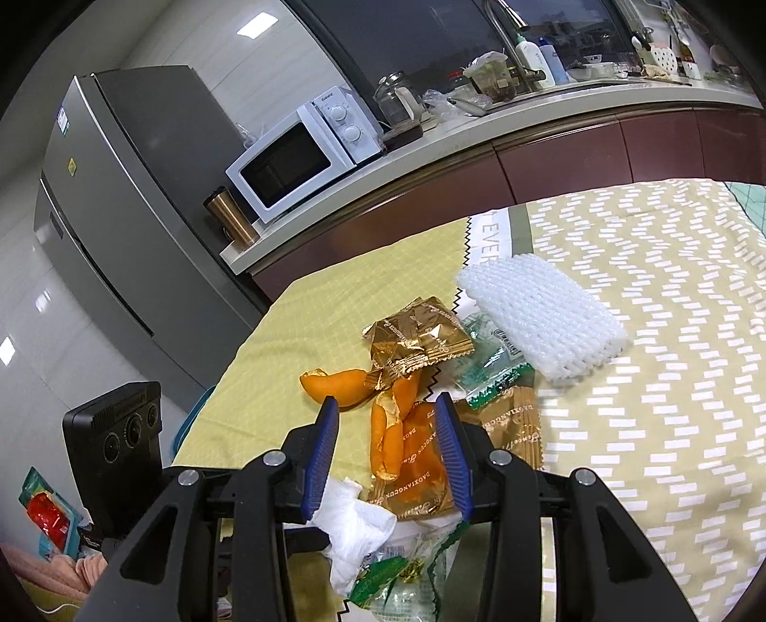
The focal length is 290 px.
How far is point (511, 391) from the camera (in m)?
0.152
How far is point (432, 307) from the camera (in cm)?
22.5
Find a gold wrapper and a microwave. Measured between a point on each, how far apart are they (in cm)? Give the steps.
Gold wrapper: at (421, 335), depth: about 19.6 cm
Microwave: at (333, 132), depth: about 67.3 cm
Gap across the image: about 57.9 cm
Depth gap = 67.3 - 19.6 = 47.7 cm
Total distance = sqrt(gap across the image^2 + depth gap^2) = sqrt(57.9^2 + 47.7^2) = 75.0 cm
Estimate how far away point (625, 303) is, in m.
0.154
